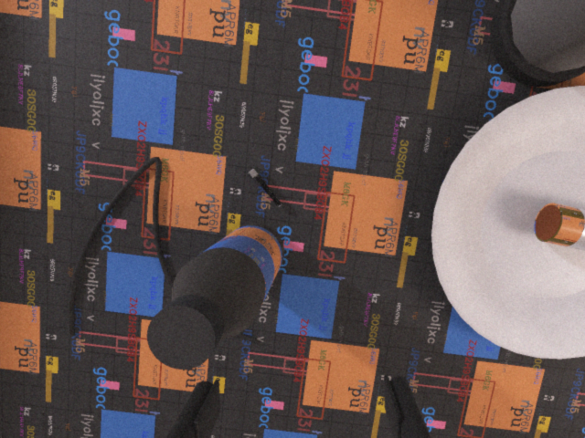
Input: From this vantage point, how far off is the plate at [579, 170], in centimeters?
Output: 26.5 centimeters
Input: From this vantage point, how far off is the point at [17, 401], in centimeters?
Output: 35.6 centimeters
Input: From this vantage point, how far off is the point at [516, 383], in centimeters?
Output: 30.2 centimeters
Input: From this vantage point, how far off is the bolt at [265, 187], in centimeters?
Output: 29.3 centimeters
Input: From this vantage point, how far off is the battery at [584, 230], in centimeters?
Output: 24.1 centimeters
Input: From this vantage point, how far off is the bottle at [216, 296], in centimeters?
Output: 17.2 centimeters
